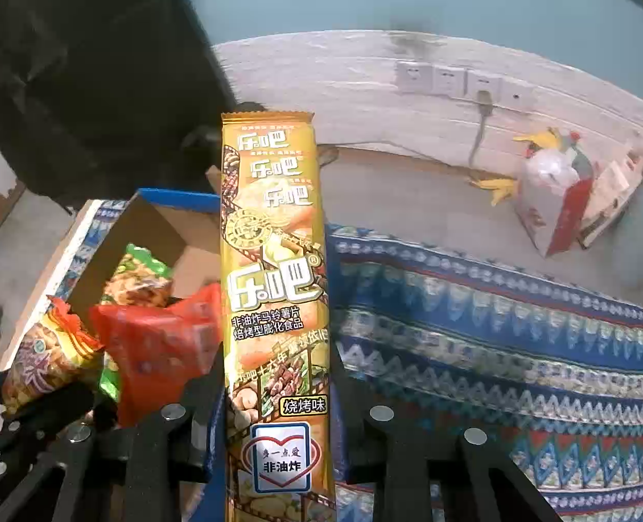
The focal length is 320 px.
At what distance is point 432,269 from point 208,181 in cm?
77.6

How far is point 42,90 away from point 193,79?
0.425 m

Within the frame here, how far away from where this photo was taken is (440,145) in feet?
2.633

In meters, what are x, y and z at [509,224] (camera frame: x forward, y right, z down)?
(0.748, 0.513, -0.102)

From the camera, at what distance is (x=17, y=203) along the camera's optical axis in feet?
4.812

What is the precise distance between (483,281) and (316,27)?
0.680 meters

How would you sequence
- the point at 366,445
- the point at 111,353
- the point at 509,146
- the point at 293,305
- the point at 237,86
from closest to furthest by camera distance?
the point at 366,445 < the point at 293,305 < the point at 111,353 < the point at 509,146 < the point at 237,86

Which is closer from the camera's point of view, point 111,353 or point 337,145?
point 111,353

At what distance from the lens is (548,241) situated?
24.35 inches

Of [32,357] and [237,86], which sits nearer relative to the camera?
[32,357]

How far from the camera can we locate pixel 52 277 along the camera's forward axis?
1.354 ft

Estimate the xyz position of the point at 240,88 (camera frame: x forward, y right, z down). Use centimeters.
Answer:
(83.9, -22.9, -52.5)

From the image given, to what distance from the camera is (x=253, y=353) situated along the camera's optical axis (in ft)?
0.302

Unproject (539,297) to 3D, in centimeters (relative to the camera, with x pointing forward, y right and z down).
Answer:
(26.6, 22.4, 3.3)

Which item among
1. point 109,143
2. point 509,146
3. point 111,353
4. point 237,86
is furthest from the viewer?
point 237,86

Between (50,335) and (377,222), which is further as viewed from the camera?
(377,222)

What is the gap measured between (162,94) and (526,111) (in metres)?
0.888

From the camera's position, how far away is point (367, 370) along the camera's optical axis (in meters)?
0.261

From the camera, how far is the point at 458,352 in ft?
0.875

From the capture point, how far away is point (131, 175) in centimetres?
62.8

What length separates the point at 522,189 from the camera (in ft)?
2.045

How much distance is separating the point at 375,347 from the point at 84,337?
22.5 cm

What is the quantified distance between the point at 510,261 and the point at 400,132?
0.449 metres
